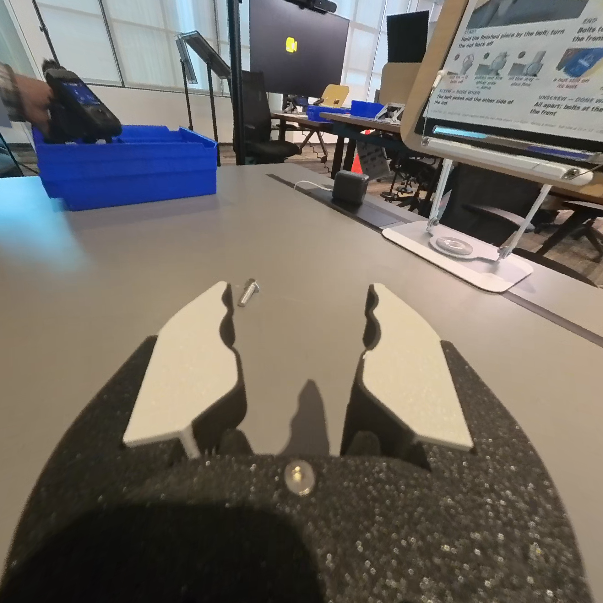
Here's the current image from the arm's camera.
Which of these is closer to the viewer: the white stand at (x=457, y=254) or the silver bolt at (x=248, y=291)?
The silver bolt.
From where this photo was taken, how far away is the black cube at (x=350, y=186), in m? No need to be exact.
0.60 m.
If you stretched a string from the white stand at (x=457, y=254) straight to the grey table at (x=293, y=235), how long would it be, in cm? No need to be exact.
29 cm.
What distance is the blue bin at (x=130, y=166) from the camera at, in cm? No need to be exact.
45 cm.
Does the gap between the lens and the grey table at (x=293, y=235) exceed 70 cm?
No.
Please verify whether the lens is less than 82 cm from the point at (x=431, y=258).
Yes.
